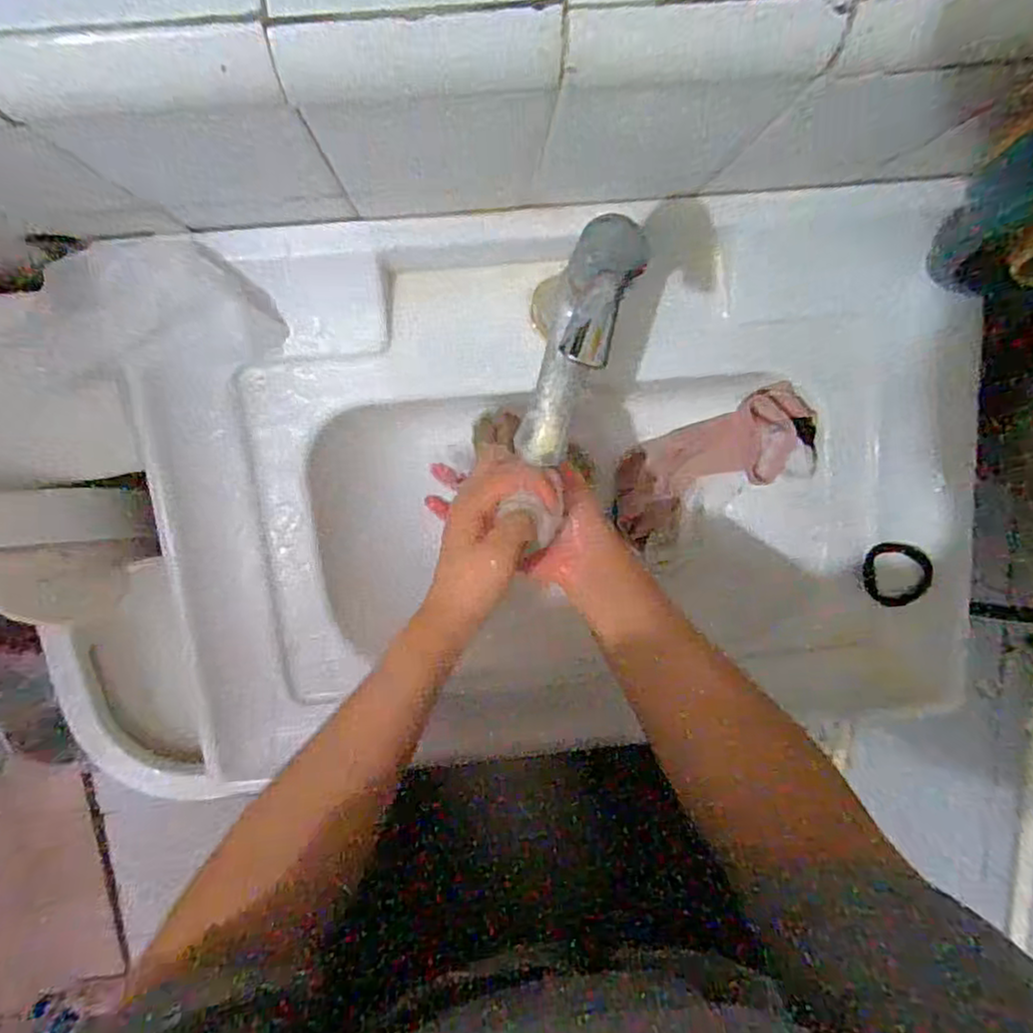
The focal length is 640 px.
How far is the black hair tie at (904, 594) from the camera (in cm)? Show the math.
Endpoints: (861, 575), (934, 575)
Physical size ≈ 5.8 cm
Apparent size = 934 - 861 = 73 px
Depth = focal length * physical size / apparent size = 640 * 5.8 / 73 = 50.8 cm
